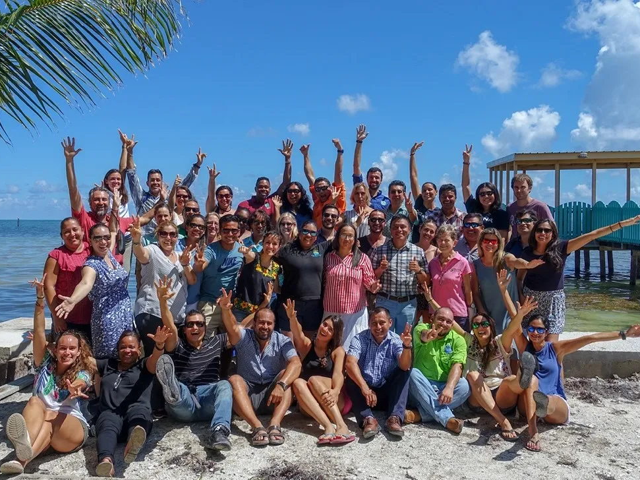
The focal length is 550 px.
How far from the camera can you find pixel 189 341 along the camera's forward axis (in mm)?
5431

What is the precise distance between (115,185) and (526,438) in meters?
5.61

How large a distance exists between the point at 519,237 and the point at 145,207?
16.1 ft

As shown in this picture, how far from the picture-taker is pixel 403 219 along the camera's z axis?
619 cm

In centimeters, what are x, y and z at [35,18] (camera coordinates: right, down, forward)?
(-222, -173, 427)

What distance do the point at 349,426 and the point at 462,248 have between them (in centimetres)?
251

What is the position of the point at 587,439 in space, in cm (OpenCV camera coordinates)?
(251, 187, 517)

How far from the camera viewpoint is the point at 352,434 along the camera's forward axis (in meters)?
5.12

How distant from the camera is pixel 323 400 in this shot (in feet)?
17.5

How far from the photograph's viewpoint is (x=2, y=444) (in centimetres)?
494

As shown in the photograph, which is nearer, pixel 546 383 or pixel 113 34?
pixel 113 34

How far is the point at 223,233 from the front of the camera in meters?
6.08

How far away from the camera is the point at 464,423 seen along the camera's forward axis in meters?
5.55

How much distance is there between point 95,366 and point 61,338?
16.3 inches

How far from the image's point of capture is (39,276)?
25919 mm

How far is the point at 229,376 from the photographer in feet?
19.5

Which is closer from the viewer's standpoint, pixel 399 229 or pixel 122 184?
pixel 399 229

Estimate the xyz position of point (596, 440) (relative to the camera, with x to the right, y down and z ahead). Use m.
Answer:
(2.58, 1.87, 5.16)

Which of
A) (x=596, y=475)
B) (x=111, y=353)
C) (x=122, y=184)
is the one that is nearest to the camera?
(x=596, y=475)

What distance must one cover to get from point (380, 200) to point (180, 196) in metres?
2.75

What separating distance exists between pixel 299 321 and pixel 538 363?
2462 mm

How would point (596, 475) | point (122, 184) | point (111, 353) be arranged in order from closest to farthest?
point (596, 475), point (111, 353), point (122, 184)
